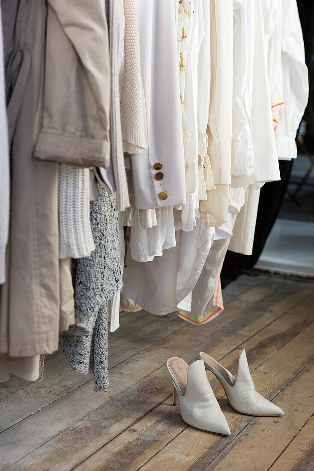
gripper aperture needed for the stiletto heel at (240,388), in feet? Leave out the unit.

0.3

Along the viewing direction, how far away is the cream knit cardigan at (74,212), in feet? Leave out the unit.

4.4

